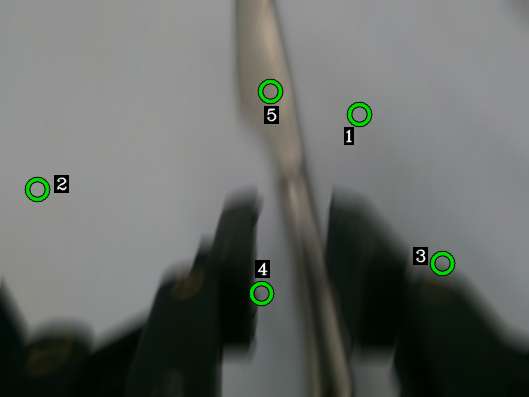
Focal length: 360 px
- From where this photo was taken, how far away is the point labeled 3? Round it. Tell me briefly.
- 13cm, roughly.
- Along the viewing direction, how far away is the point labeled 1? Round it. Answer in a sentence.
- Its depth is about 14cm.
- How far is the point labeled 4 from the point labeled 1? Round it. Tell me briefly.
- Approximately 8cm.
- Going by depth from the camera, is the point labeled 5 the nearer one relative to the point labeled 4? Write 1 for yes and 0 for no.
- 0
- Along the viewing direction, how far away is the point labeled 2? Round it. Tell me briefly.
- Depth: 14cm.
